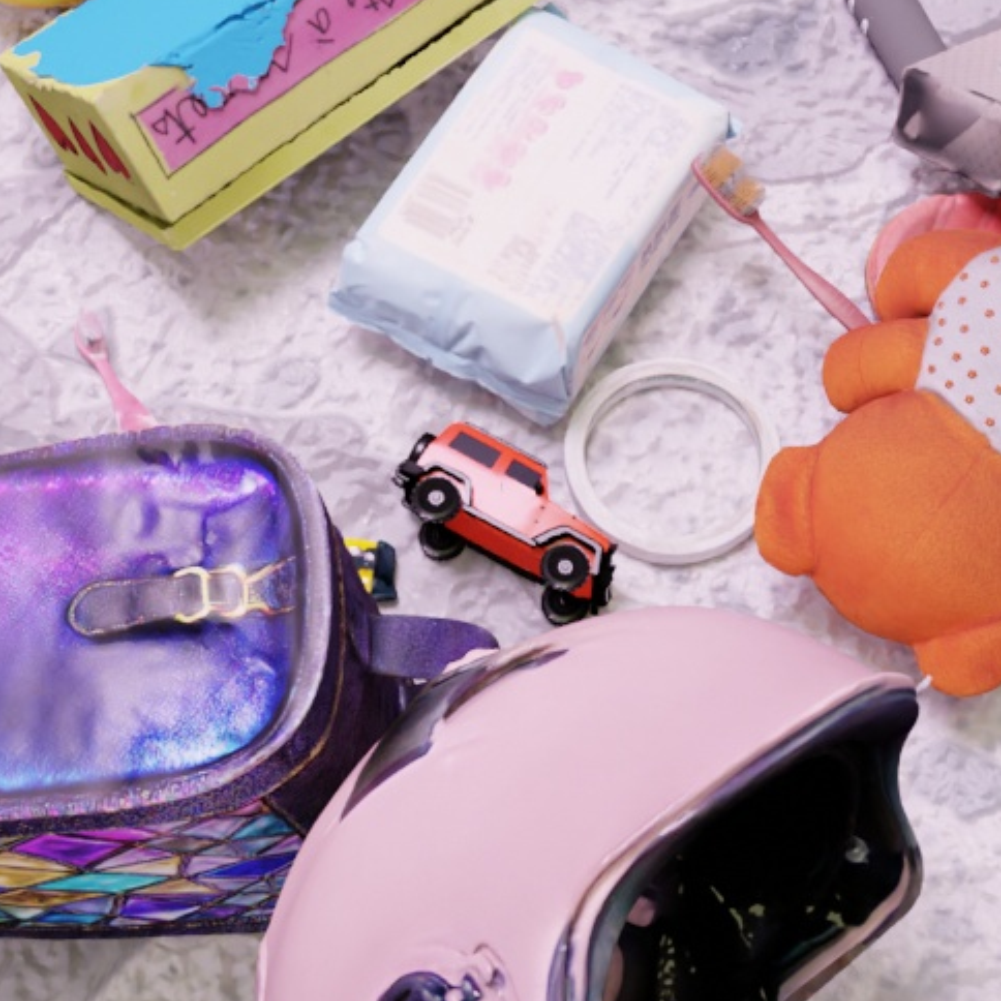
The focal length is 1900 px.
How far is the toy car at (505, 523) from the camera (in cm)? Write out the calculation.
Edges: (397, 466), (612, 583)
Actual size: about 10.0 cm
Size in pixels = sqrt((612 - 397)^2 + (583 - 466)^2) = 245 px
Distance = focal length * actual size / size in pixels = 1900 * 10.0 / 245 = 77.6 cm
